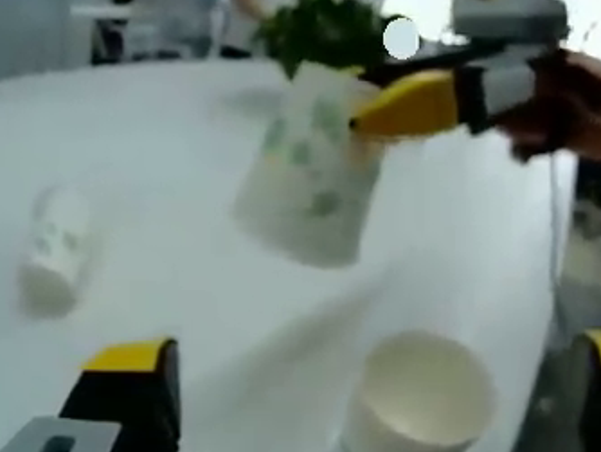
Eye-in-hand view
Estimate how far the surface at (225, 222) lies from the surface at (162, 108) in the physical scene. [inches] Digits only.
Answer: 16.2
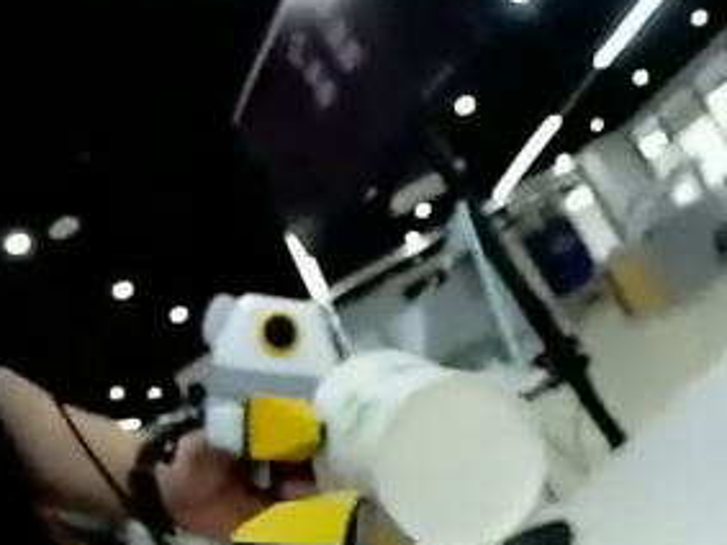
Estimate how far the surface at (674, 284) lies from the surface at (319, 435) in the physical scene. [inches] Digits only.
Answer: 204.8
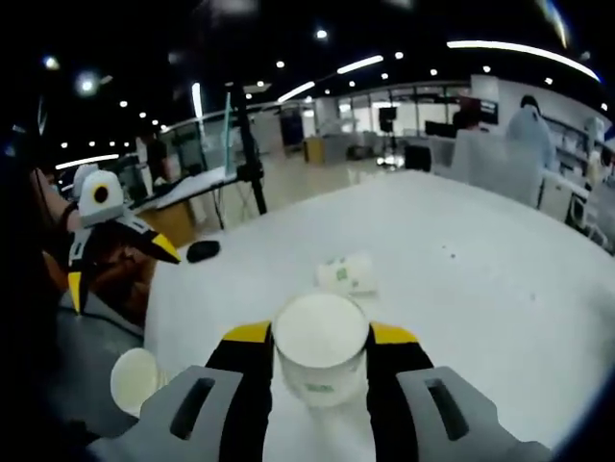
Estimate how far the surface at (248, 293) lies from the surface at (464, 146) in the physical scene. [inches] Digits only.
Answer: 40.3
